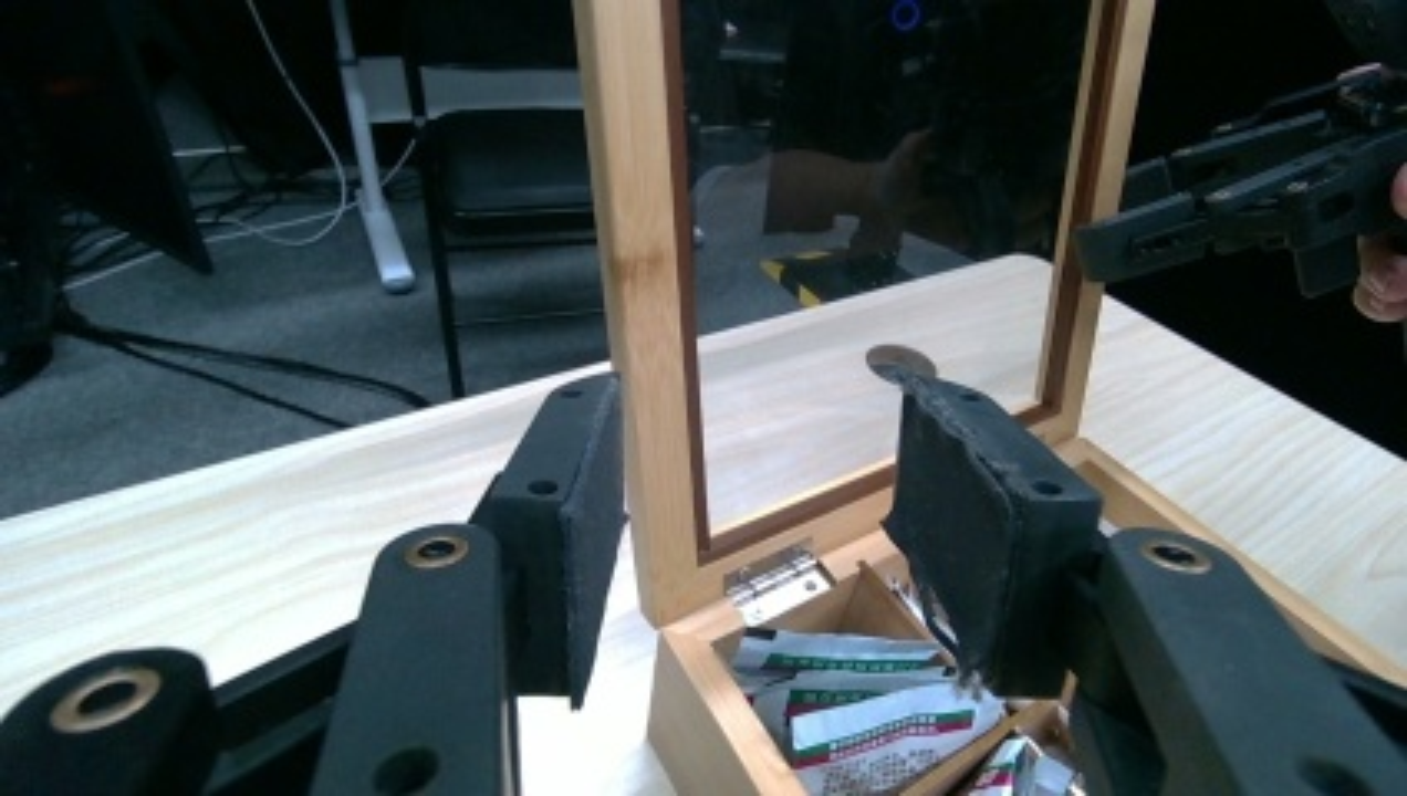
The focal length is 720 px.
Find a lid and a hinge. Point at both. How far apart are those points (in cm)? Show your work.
Lid: at (758, 406), depth ≈ 24.0 cm
Hinge: at (774, 585), depth ≈ 25.4 cm
Gap in the image plane ≈ 6.4 cm
Depth gap = 25.4 − 24.0 = 1.4 cm
Total distance = √(gap in the image plane² + depth gap²) = √(6.4² + 1.4²) = 6.6 cm
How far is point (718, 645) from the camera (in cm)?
23.5
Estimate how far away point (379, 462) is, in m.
0.38
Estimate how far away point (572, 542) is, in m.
0.07
